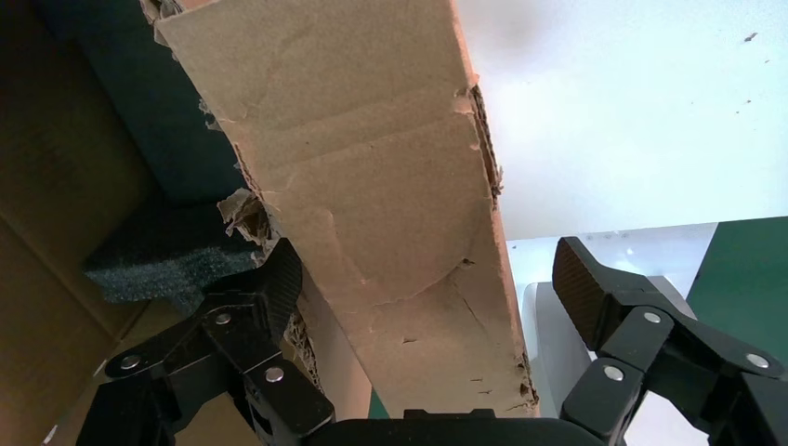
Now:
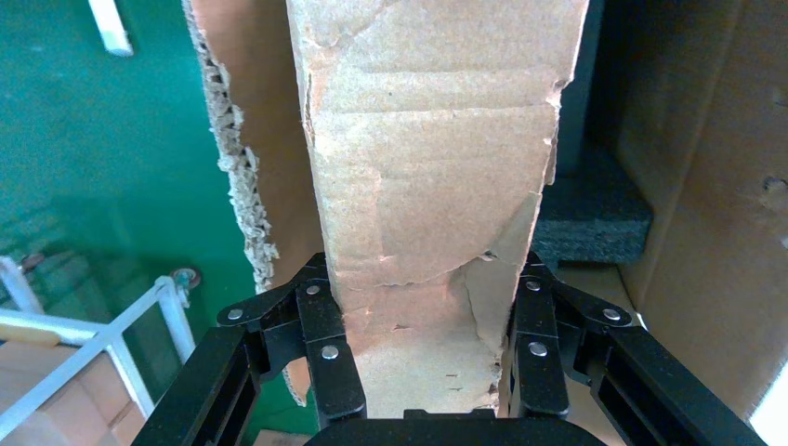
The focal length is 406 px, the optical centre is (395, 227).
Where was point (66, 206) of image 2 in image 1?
out of view
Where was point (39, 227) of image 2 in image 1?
out of view
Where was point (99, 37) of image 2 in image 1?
out of view
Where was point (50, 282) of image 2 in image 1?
out of view
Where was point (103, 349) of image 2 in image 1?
out of view
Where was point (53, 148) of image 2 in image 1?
out of view
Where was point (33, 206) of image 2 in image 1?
out of view
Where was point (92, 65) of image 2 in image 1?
out of view
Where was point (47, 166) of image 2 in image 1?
out of view
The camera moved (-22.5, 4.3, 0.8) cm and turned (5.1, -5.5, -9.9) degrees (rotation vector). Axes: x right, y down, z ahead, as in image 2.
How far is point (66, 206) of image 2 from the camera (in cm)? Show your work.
In image 1: out of view, so can't triangulate
Depth by eye ≈ 145.9 cm
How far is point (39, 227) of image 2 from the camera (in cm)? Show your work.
In image 1: out of view, so can't triangulate
Depth by eye ≈ 154.9 cm
